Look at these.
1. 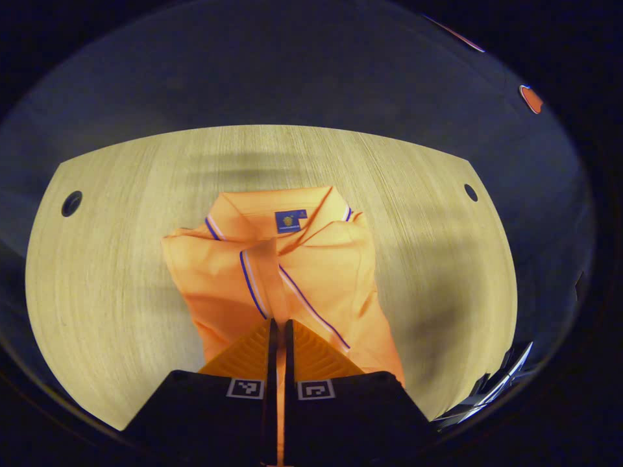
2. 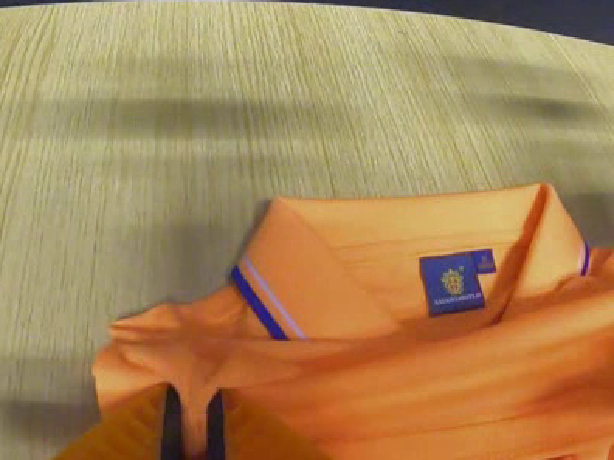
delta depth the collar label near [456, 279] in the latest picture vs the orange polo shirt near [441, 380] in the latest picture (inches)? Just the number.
1.5

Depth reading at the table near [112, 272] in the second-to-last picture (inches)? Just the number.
6.9

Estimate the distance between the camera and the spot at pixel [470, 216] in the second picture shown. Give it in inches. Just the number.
9.6

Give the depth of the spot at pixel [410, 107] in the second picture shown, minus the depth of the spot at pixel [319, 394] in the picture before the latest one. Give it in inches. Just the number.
9.4

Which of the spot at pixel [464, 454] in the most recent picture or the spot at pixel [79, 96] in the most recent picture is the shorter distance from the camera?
spot at pixel [464, 454] in the most recent picture

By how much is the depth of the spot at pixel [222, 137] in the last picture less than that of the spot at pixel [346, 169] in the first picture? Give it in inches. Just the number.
3.0

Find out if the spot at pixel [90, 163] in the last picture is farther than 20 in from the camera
no

